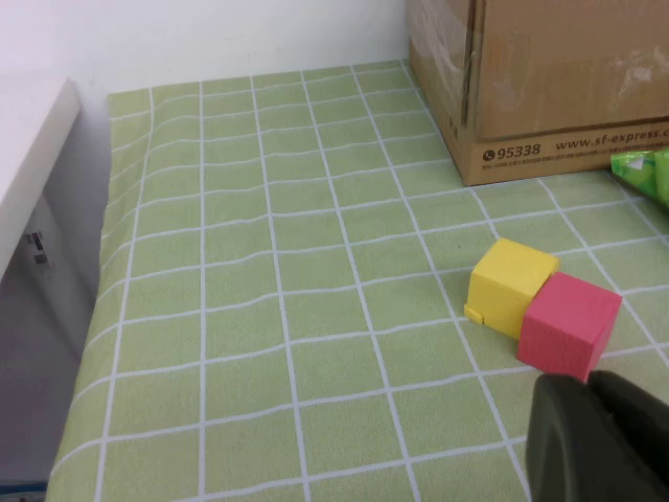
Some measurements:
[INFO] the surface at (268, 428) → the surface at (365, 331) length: 3.3 inches
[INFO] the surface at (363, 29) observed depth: 24.4 inches
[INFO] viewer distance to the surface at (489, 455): 12.1 inches
